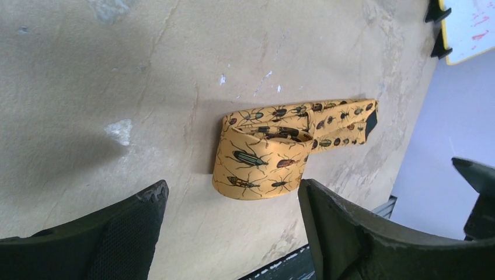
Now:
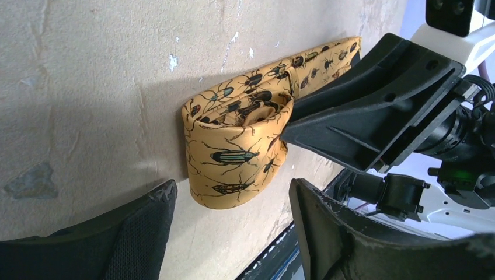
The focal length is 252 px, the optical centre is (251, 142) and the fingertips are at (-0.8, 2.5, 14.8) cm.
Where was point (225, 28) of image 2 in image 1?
[263, 66]
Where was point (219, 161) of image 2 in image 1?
[237, 158]
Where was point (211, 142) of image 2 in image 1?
[236, 142]
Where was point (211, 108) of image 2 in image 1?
[244, 124]
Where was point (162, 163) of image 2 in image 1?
[196, 149]
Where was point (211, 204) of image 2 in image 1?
[222, 190]
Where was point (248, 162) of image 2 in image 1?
[257, 166]
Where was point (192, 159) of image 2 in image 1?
[220, 152]
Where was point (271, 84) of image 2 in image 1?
[293, 119]
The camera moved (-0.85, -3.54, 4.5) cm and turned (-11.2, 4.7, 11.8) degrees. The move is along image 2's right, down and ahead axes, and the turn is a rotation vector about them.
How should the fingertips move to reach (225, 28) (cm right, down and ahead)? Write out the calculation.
Match in image 1: (263, 66)
Lens distortion: small
With the camera's turn undone = (263, 66) rotated by (11.2, -4.7, -11.8) degrees = (220, 9)
Shift in y = 9 − 28 = -19 px
Pixels from centre = 9 − 142 = -133 px
Depth = (focal length × move down − pixels from centre × move ahead) / shift = (252 × (-3.54) − (-133) × 4.5) / (-19) = (-892.08 − (-598.5)) / (-19) = -293.58 / (-19) = 15.5 cm
Right of the camera = (x − centre x) × depth / focal length = (225 − 251) × 15.5 / 252 = -1.6 cm
Down from the camera = (y − centre y) × depth / focal length = (28 − 142) × 15.5 / 252 = -7.0 cm
From the fingertips = (right, down, depth) − fingertips = (-1.6, -7.0, 15.5) − (-0.8, 2.5, 14.8) = (-0.8, -9.5, 0.7) cm
Would closing now pinch that exact spot? no
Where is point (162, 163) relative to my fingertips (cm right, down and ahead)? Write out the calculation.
Match in image 1: (196, 149)
Lens distortion: small
With the camera's turn undone = (196, 149) rotated by (11.2, -4.7, -11.8) degrees = (171, 113)
Shift in y = 113 − 163 = -50 px
Pixels from centre = 113 − 142 = -29 px
Depth = (focal length × move down − pixels from centre × move ahead) / shift = (252 × (-3.54) − (-29) × 4.5) / (-50) = (-892.08 − (-130.5)) / (-50) = -761.58 / (-50) = 15.2 cm
Right of the camera = (x − centre x) × depth / focal length = (162 − 251) × 15.2 / 252 = -5.4 cm
Down from the camera = (y − centre y) × depth / focal length = (163 − 142) × 15.2 / 252 = 1.3 cm
From the fingertips = (right, down, depth) − fingertips = (-5.4, 1.3, 15.2) − (-0.8, 2.5, 14.8) = (-4.6, -1.2, 0.4) cm
Would closing now pinch that exact spot? maybe
